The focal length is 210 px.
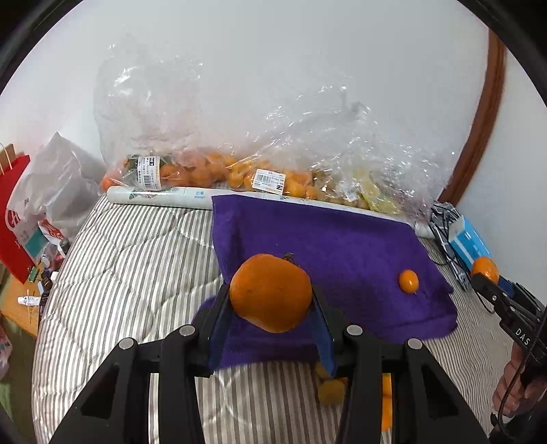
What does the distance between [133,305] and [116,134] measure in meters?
0.22

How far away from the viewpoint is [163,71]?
15.6cm

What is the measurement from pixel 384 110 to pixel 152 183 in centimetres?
49.3

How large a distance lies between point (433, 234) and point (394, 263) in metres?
0.20

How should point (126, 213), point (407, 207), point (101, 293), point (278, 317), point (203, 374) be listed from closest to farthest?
1. point (203, 374)
2. point (278, 317)
3. point (101, 293)
4. point (126, 213)
5. point (407, 207)

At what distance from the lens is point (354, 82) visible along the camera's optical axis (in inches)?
12.66

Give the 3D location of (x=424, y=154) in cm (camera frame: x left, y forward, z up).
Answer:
(-31.4, 31.7, 16.7)

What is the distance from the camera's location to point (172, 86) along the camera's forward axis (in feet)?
0.60

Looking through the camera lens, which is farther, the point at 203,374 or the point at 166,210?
the point at 166,210

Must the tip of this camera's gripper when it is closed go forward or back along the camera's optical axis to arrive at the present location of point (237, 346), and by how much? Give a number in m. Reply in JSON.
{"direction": "forward", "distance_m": 0.024}

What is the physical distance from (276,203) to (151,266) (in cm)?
19.3

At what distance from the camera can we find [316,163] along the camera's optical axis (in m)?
0.38

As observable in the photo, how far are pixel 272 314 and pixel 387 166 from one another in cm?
41.4

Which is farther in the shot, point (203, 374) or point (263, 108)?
point (263, 108)

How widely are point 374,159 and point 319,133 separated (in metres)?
0.12

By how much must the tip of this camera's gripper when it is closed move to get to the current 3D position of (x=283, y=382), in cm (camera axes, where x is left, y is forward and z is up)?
(-1.3, 3.8, -10.6)

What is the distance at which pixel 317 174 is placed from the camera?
1.279 feet

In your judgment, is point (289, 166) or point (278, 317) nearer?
point (278, 317)

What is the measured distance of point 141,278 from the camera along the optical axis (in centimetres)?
21.6

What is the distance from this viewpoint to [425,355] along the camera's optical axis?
0.169ft

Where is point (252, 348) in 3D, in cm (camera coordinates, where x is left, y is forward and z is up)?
(1.4, 15.7, -9.3)

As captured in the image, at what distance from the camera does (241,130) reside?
1.099ft

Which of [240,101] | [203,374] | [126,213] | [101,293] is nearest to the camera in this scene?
[203,374]

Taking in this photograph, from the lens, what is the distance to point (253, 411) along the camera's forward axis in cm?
14.1

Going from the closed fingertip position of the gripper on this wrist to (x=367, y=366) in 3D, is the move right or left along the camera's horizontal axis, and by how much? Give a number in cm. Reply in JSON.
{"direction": "right", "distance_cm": 3.1}

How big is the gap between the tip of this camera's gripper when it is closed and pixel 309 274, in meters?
0.14

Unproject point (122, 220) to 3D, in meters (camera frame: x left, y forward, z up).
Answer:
(0.228, 0.269, 0.025)
